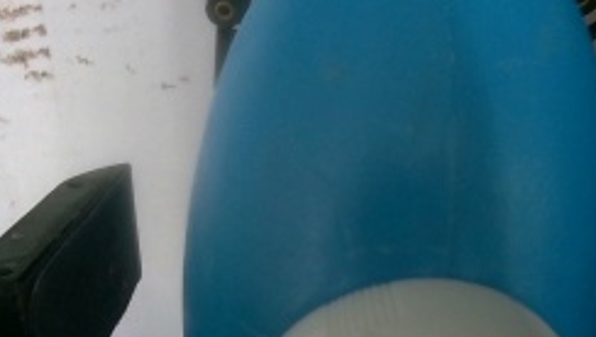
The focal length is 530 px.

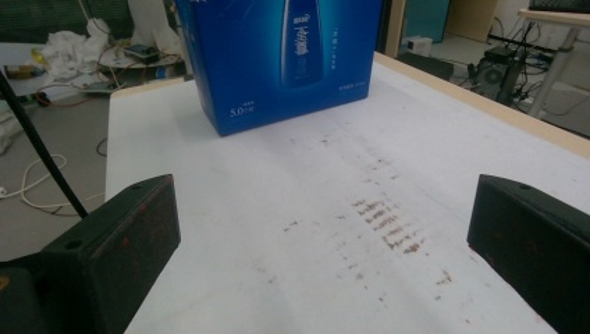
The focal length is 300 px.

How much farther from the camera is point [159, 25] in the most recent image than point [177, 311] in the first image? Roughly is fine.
2047 millimetres
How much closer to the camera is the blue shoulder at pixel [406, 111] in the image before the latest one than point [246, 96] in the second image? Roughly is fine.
379 millimetres
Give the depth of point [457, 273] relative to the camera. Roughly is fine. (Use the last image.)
260 millimetres
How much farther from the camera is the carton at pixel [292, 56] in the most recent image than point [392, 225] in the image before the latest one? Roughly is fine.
382 millimetres
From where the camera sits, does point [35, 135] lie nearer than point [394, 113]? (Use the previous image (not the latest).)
no
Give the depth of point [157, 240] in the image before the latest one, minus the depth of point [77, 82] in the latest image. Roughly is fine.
-1956 millimetres
